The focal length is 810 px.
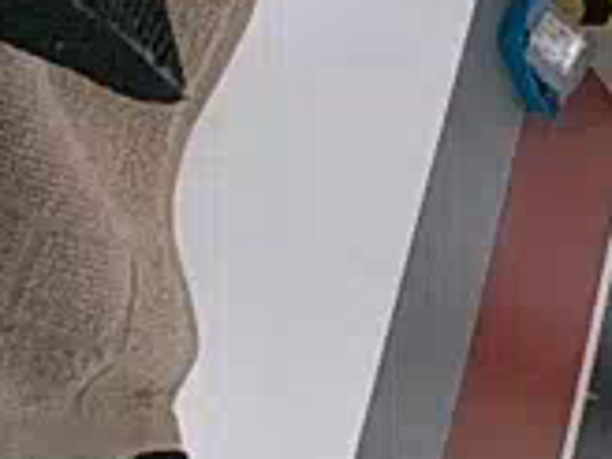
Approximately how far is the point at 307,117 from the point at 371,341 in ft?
0.357

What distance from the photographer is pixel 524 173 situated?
7.277ft

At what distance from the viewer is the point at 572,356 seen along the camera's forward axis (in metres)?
2.663

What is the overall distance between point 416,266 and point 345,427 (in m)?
1.503

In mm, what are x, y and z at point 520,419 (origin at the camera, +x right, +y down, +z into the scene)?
(652, 584, 2394)

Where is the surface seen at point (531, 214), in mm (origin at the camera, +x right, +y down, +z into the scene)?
(653, -47, 2293)

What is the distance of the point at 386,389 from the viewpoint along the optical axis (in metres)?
1.803

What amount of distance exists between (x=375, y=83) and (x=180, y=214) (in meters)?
0.113

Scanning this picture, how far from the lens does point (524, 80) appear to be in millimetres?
2058

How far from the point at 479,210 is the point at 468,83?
0.326 m

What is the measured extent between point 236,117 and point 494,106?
1.835 metres

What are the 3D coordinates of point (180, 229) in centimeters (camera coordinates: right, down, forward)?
(-4.0, 0.0, 29.1)

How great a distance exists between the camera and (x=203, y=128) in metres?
0.294

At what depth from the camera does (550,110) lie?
6.864 feet

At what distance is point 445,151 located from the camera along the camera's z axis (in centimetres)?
189.1

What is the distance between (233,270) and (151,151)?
0.208 feet

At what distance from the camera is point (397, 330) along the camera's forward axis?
1.811 metres

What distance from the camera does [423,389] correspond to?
6.316 feet
